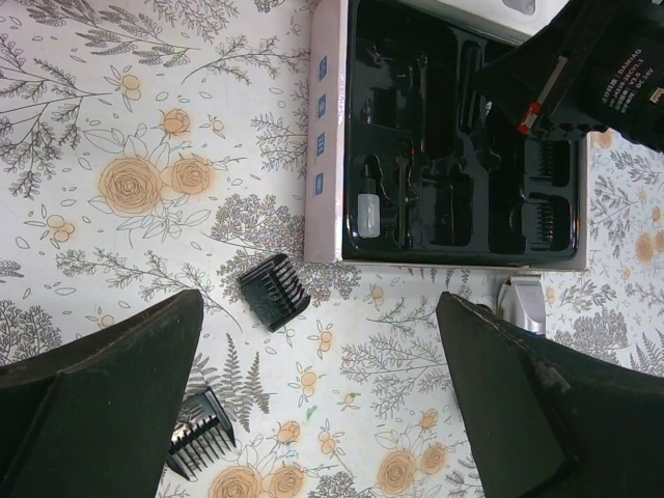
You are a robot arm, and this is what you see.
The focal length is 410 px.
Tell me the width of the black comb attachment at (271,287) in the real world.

approx. 43 millimeters

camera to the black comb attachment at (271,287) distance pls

approx. 309 millimeters

